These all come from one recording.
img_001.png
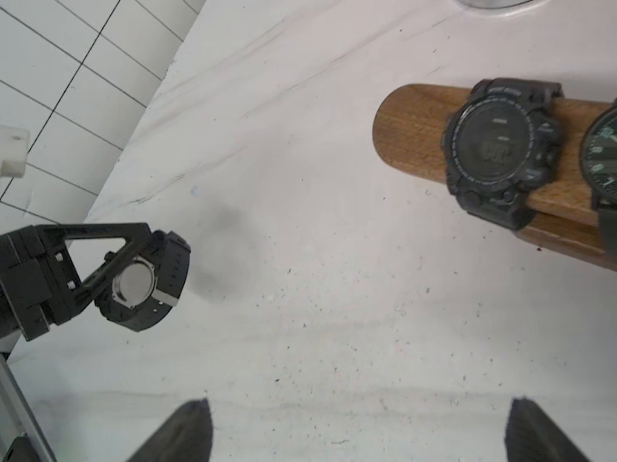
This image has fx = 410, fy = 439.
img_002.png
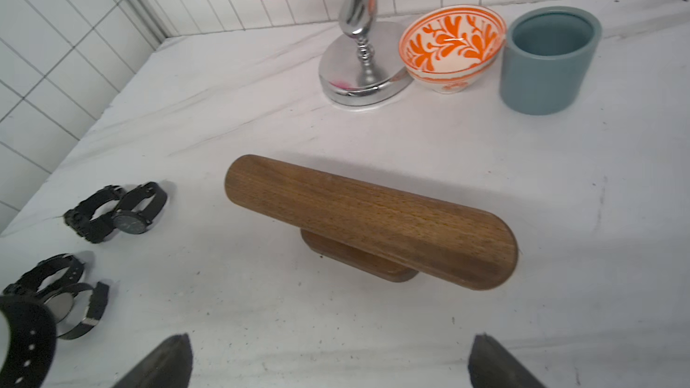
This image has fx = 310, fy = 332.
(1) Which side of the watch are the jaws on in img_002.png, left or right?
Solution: Right.
